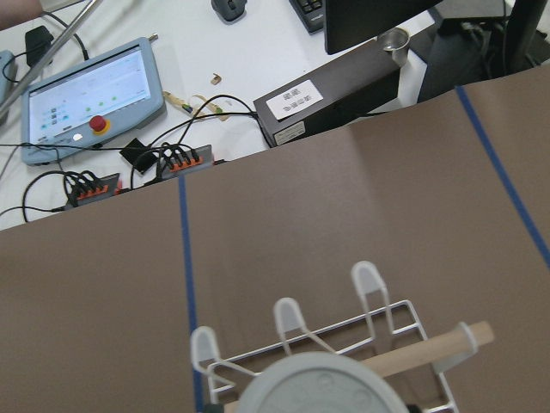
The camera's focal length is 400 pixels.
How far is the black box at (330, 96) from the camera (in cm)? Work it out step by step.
Actual span: about 23.3 cm
Endpoints: (263, 131), (395, 63)
Span in the image = sqrt((395 - 263)^2 + (131 - 63)^2) = 148 px
Depth = focal length * actual span / span in the image = 400 * 23.3 / 148 = 63.0 cm
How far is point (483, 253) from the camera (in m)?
0.439
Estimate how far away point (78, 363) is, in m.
0.478
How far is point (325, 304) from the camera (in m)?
0.449
